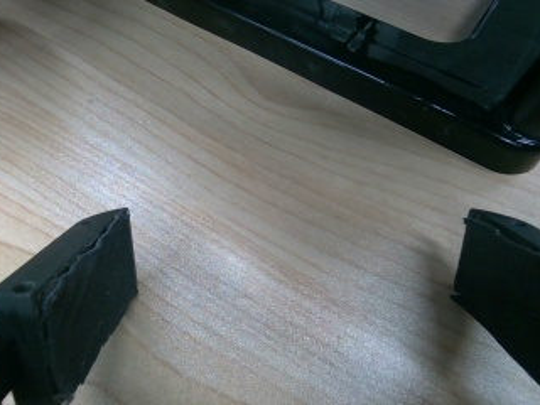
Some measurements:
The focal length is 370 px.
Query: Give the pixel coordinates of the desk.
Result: <245, 169>
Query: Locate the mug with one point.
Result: I'd need a view that shows the mug, and this one doesn't.
